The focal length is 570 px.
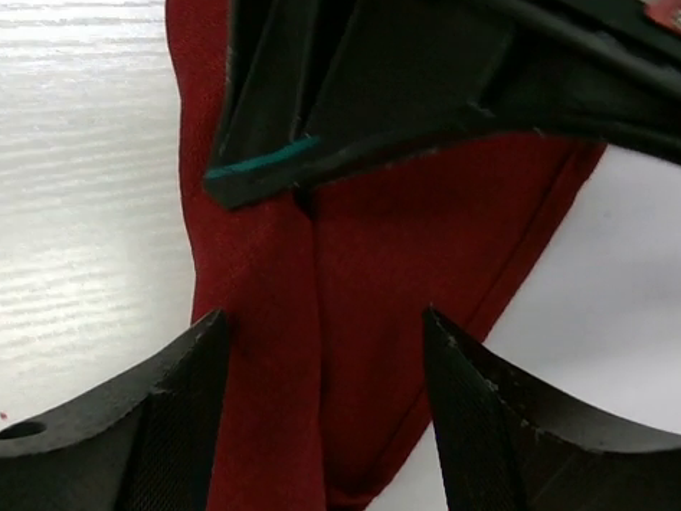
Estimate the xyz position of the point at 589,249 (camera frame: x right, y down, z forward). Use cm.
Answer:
(9.7, -0.2, 22.1)

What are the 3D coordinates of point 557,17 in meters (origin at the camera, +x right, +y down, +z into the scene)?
(0.033, -0.036, 0.085)

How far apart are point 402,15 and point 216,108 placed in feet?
0.24

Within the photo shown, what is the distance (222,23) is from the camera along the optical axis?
0.16 m

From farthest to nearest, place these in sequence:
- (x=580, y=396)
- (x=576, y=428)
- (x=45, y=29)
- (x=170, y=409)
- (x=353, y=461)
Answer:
1. (x=580, y=396)
2. (x=353, y=461)
3. (x=45, y=29)
4. (x=170, y=409)
5. (x=576, y=428)

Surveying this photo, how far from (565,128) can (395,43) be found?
0.134 feet

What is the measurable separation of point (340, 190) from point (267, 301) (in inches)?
1.78

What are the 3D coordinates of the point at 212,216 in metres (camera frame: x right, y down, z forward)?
(-0.038, -0.012, 0.168)

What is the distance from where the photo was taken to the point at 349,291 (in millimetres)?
192

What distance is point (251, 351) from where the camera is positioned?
0.17 meters

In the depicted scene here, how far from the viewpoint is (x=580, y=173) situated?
20.9 cm

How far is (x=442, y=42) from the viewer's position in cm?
10.7

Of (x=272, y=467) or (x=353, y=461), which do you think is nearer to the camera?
(x=272, y=467)

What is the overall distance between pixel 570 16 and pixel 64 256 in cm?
15.8

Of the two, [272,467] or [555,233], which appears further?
[555,233]

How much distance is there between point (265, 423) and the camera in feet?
0.57

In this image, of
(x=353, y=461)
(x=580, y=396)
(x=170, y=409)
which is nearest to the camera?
(x=170, y=409)

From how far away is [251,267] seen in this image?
0.539 ft

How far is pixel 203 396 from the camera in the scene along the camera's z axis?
0.12 metres

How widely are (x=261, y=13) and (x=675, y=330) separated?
0.21 metres

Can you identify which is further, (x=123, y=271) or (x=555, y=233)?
(x=555, y=233)

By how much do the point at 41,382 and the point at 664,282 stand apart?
0.779 feet

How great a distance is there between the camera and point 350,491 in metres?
0.21
